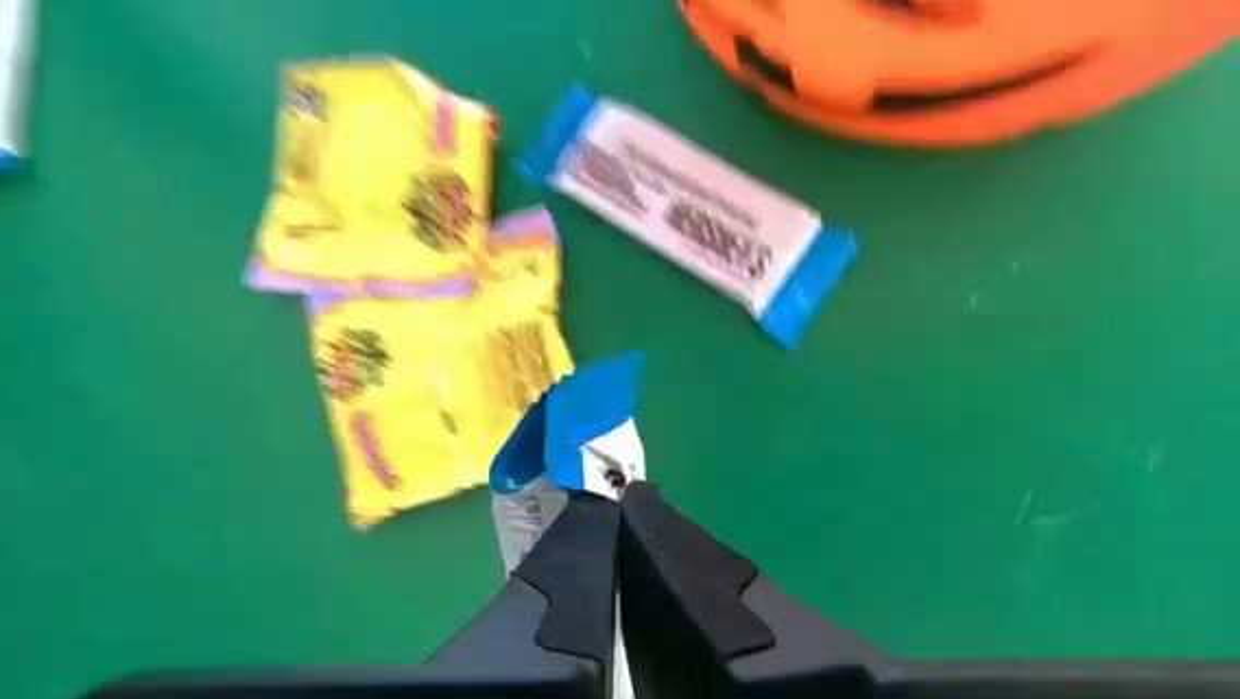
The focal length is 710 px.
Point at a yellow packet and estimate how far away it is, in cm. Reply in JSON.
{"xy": [383, 153], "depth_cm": 21.7}
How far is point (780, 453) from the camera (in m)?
0.188
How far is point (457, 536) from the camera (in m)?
0.206
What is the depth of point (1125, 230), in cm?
17.4
